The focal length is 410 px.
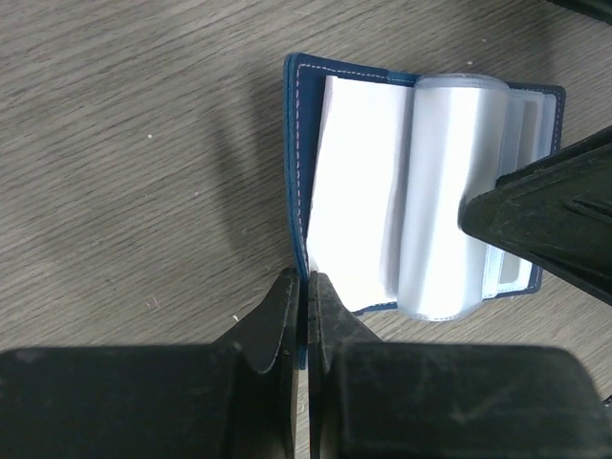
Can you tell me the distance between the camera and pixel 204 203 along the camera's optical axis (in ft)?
0.519

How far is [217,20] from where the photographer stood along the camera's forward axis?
5.78 inches

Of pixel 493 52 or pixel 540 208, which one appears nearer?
pixel 540 208

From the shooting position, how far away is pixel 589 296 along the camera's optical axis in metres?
0.234

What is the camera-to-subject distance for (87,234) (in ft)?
0.486

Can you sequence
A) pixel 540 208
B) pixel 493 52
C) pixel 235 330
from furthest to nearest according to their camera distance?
pixel 493 52 > pixel 540 208 > pixel 235 330

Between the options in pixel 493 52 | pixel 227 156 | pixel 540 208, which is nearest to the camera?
pixel 540 208

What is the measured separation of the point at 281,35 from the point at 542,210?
11.2cm

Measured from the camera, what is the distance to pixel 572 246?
13.5 cm

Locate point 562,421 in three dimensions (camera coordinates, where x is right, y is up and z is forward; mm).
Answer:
(19, -14, 30)

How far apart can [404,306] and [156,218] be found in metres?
0.105

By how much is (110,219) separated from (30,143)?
3.5 cm

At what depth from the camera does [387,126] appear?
15.7cm

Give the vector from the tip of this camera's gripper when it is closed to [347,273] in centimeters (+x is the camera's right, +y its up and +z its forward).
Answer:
(1.9, 0.1, 1.7)

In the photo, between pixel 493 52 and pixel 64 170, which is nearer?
pixel 64 170

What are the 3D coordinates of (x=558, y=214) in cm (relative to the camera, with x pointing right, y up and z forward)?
(8.3, 0.5, 13.4)

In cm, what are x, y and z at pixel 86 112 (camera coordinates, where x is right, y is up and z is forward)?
(-7.5, 4.0, 14.0)

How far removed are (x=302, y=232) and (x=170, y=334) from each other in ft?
0.227

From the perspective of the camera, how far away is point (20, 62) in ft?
0.433

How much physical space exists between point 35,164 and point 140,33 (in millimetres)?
57

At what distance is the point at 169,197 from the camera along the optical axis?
15.4cm

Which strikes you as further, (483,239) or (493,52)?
(493,52)

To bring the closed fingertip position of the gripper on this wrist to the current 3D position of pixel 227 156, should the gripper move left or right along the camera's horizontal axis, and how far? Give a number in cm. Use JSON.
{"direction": "left", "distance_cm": 2.8}

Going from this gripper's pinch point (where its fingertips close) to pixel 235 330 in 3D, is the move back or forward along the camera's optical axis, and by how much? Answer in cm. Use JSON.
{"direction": "back", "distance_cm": 5.8}

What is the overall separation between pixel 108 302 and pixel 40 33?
0.094m

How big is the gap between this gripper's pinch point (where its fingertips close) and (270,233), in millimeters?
29

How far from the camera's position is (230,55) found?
15.0 centimetres
